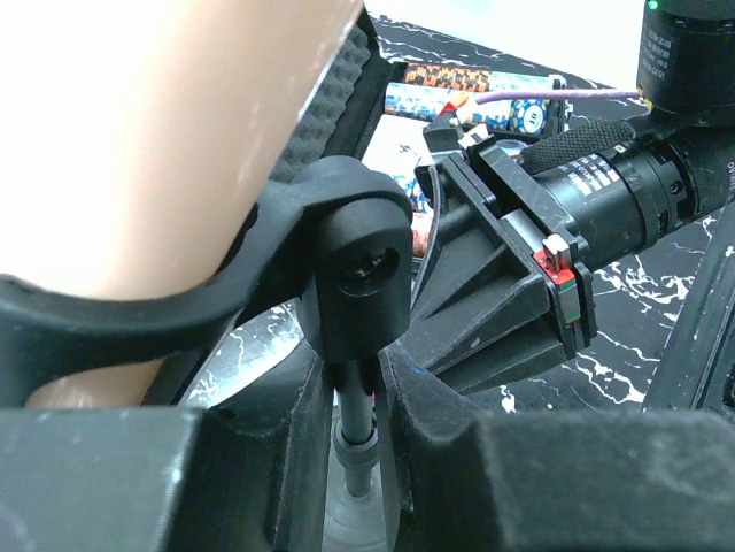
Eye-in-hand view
**From where this photo was taken, how far away is point (552, 202) in inches? Answer in a sentence.**
The camera is separated from point (552, 202) by 7.3 inches.

**Give me the depth of point (405, 220). Answer in inches. Answer in a sentence.**
Point (405, 220) is at a depth of 3.2 inches.

**Could you figure out which of point (472, 283) and point (515, 117) is farther away? Answer in a sentence.**
Comparing point (515, 117) and point (472, 283), the more distant object is point (515, 117).

**Point (478, 250) is how far from the camera in inches? Answer in a sentence.**
Along the camera's viewing axis, point (478, 250) is 8.0 inches out.

**Would you say point (284, 474) sits under 1 inch away from the camera? (Y/N)**
N.

**Point (265, 340) — depth in inches? Answer in a sentence.**
The photo places point (265, 340) at a depth of 14.8 inches.

